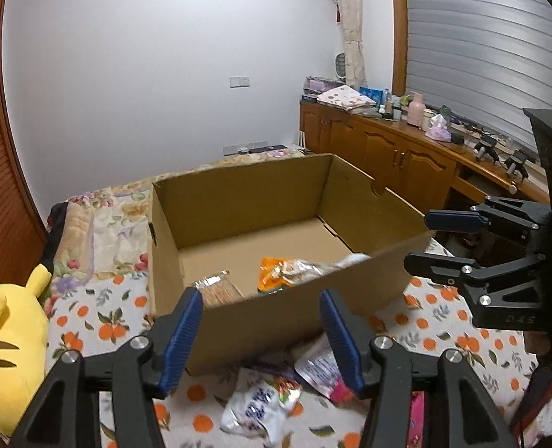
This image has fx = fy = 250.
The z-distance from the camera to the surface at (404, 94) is 1.63 meters.
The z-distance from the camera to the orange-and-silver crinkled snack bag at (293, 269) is 0.34 meters.
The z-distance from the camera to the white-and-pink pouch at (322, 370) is 0.22 meters.
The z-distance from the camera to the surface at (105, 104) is 1.38 meters.
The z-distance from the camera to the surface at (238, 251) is 0.39 meters.
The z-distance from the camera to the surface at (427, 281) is 0.34 meters.
